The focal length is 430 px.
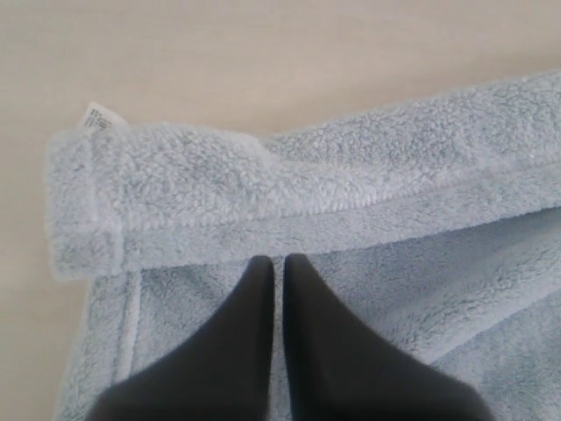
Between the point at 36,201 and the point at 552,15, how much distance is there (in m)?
0.239

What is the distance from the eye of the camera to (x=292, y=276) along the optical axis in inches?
3.98

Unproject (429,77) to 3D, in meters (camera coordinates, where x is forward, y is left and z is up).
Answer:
(0.188, -0.066, 0.049)

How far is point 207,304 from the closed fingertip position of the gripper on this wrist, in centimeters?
7.0

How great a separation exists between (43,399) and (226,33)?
168 mm

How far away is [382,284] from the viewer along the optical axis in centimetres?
18.4

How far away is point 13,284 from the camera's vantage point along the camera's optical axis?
179 mm

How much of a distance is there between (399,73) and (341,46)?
0.092 feet

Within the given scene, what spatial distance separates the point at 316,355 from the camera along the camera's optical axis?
6.8 centimetres

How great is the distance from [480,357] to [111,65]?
0.203 m

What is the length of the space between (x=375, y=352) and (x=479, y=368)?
0.140 metres

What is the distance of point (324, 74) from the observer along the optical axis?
190 millimetres

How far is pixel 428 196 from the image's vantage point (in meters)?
0.182

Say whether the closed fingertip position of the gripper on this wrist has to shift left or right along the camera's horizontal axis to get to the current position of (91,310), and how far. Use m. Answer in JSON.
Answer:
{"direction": "left", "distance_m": 0.077}

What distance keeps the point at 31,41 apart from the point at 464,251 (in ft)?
0.703

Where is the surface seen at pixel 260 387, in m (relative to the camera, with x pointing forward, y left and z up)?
(0.063, 0.003, -0.028)

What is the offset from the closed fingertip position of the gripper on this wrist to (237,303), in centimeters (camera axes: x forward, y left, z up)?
(-3.2, 1.0, 0.9)

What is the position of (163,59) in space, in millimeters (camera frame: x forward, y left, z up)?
(192, 51, 58)

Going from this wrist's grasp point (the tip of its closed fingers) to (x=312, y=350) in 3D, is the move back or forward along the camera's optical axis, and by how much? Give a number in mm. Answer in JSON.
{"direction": "back", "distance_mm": 50}

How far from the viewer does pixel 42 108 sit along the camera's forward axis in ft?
0.630

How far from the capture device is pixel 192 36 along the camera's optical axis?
0.636 ft

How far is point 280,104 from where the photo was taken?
18.7 centimetres
